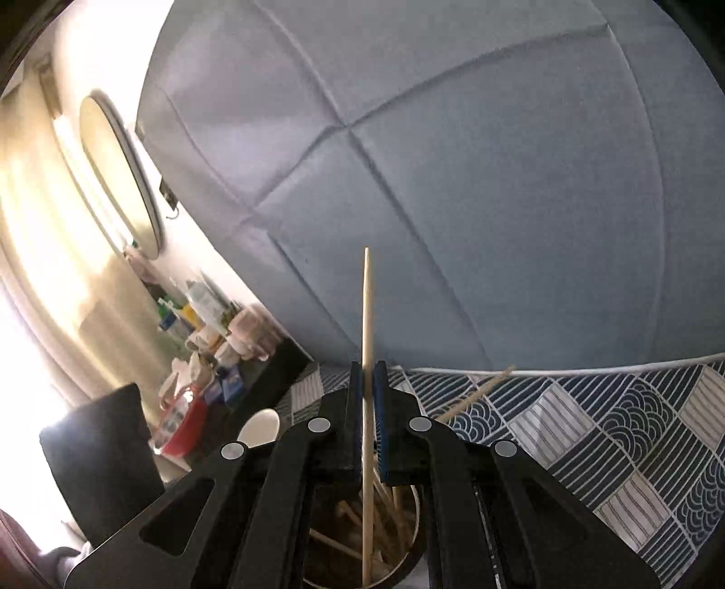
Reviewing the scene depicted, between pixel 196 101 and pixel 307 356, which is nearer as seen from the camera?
pixel 196 101

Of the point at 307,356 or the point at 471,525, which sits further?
the point at 307,356

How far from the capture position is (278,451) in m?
0.07

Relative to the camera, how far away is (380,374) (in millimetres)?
112

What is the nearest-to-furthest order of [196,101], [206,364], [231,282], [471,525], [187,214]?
[471,525], [196,101], [187,214], [231,282], [206,364]

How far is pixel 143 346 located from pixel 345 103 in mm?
1079

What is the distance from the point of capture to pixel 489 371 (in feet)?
1.05

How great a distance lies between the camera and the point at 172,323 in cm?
77.3

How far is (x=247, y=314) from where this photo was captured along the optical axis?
1.750 ft

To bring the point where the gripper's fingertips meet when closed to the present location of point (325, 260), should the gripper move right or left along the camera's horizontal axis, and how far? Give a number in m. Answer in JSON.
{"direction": "left", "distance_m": 0.043}

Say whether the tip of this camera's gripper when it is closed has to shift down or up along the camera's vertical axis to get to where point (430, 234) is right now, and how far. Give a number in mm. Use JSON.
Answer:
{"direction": "up", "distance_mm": 92}

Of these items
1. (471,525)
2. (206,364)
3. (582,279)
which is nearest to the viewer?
(471,525)

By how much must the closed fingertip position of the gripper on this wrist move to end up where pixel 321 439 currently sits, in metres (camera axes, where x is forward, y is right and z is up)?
(-0.055, -0.013, -0.004)

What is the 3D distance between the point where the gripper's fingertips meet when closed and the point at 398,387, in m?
0.29

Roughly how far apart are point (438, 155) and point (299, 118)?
0.12 meters

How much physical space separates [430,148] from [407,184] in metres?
0.04

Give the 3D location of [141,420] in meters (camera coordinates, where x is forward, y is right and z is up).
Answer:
(0.125, -0.142, -0.077)

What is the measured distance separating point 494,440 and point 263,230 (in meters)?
0.38

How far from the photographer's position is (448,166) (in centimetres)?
17.2

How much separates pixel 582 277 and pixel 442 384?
0.783 feet

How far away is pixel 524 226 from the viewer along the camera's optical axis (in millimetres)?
172

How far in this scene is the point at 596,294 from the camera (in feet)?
0.56

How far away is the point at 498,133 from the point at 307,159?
0.16 meters

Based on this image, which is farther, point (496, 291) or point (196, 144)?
point (196, 144)

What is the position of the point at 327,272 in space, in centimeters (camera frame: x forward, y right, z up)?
(33.5, -4.0, 3.5)

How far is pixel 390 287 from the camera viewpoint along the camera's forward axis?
0.975 feet

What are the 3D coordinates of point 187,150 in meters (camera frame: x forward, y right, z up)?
(0.295, -0.247, 0.214)
